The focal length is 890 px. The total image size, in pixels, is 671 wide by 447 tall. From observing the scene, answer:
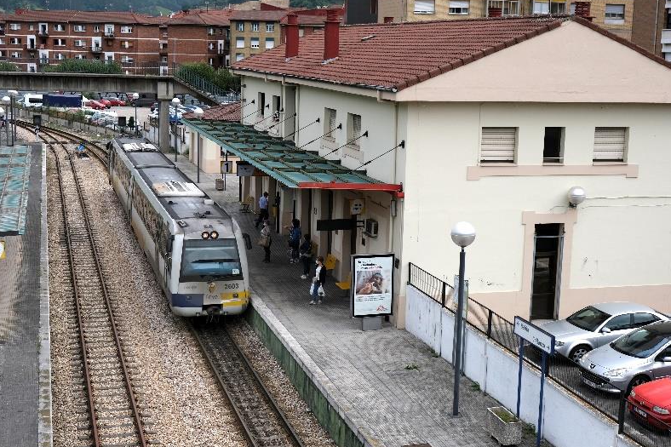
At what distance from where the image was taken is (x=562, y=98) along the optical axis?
20.5 meters

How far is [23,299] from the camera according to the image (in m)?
20.8

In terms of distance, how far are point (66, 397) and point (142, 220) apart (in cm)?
1128

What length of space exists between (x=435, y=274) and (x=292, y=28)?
16050 millimetres

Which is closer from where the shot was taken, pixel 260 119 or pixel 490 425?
pixel 490 425

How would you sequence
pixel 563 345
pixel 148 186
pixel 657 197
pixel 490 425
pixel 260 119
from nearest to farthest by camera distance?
pixel 490 425 < pixel 563 345 < pixel 657 197 < pixel 148 186 < pixel 260 119

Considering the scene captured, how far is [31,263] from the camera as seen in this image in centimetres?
2462

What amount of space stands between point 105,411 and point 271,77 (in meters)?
16.5

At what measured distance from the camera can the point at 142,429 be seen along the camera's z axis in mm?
15125

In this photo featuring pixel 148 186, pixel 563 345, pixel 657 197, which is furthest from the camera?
pixel 148 186

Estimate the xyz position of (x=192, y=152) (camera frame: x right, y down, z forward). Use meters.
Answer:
(-8.19, -4.03, 50.78)

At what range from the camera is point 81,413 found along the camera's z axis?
1586cm

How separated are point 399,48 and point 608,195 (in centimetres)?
690

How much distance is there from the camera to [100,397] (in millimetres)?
16718

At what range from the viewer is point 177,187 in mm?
25628

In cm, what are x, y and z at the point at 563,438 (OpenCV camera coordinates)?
(344, 325, 1360)

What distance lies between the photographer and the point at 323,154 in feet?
84.5

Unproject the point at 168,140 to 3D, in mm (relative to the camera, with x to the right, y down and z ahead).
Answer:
(-10511, -5189, 55885)

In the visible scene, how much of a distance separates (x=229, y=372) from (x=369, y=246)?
5558mm

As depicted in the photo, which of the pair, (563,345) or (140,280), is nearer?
(563,345)

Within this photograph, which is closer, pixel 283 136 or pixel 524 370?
pixel 524 370

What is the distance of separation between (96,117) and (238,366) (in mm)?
63409

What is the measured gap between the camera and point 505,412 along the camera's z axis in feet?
46.5
